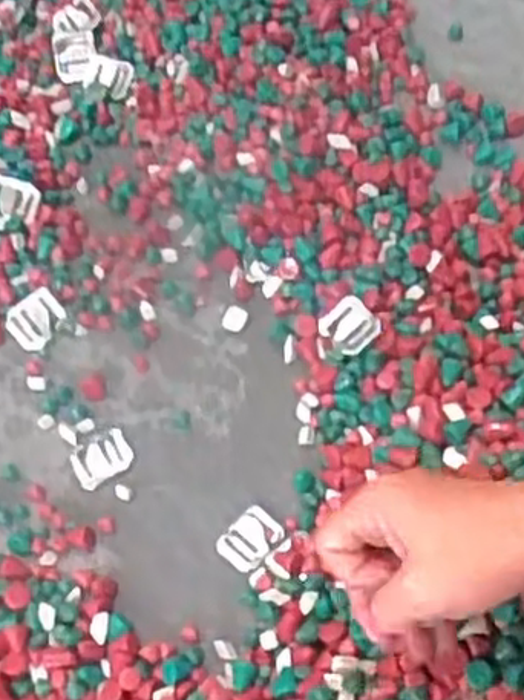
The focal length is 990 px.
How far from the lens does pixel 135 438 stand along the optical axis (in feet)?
2.02

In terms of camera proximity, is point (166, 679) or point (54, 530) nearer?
point (166, 679)

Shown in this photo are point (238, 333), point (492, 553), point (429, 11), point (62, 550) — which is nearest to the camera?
point (492, 553)

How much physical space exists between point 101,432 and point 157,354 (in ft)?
0.20

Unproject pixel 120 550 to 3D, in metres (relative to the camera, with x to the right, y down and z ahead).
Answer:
(-0.083, 0.118, 0.579)

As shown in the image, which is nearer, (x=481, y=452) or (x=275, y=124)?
(x=481, y=452)

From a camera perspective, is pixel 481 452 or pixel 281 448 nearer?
pixel 481 452

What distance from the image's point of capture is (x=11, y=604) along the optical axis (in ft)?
1.84

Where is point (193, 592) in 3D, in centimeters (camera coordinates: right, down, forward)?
(-3.9, 14.0, 56.4)

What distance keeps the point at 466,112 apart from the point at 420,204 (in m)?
0.08

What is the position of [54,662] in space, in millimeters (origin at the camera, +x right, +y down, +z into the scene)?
(-114, 172, 539)

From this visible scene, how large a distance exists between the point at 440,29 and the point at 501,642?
1.525 feet

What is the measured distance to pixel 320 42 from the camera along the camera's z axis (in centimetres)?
71.9

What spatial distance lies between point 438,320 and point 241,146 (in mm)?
190

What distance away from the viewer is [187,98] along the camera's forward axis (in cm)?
71.8

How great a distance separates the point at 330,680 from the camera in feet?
1.62

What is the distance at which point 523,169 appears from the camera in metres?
0.67

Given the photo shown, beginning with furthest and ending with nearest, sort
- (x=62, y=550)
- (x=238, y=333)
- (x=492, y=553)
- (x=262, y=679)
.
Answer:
(x=238, y=333), (x=62, y=550), (x=262, y=679), (x=492, y=553)

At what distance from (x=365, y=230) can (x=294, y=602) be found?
0.25 m

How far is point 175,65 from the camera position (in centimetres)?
73.2

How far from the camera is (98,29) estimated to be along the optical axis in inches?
30.37

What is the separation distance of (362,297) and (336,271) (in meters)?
0.04

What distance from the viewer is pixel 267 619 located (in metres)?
0.54
